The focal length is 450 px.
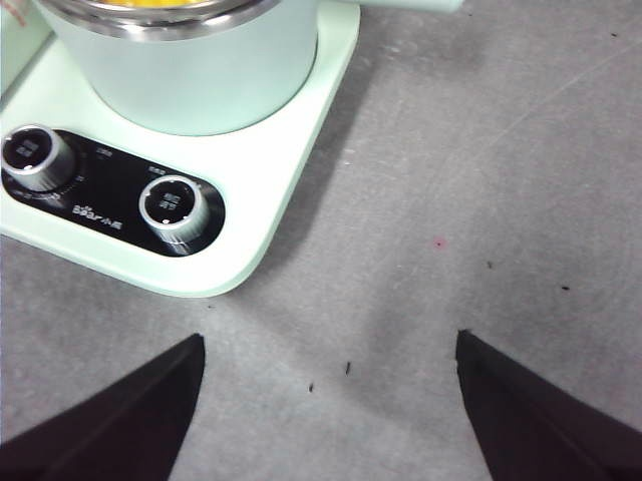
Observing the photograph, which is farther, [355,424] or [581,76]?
[581,76]

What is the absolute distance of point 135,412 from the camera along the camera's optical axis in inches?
3.43

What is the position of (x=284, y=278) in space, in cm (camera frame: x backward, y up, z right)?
(-30.9, -2.7, -3.0)

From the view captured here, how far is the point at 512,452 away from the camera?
0.09 metres

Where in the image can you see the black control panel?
(101, 200)

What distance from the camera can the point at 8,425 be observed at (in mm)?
269

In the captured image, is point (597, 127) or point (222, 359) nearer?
point (222, 359)

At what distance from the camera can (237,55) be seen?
22.9 centimetres

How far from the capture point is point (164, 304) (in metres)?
0.30

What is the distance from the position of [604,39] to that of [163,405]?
460 mm

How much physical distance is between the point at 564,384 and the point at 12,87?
15.65 inches

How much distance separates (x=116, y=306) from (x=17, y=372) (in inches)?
2.70

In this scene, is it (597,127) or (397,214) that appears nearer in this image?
(397,214)

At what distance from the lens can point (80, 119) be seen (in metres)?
0.28

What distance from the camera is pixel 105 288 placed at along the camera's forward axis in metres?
0.30

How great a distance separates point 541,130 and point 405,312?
0.19 meters

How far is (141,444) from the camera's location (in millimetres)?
90

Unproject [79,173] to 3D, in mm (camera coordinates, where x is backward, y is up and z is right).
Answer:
(-267, 38, -146)
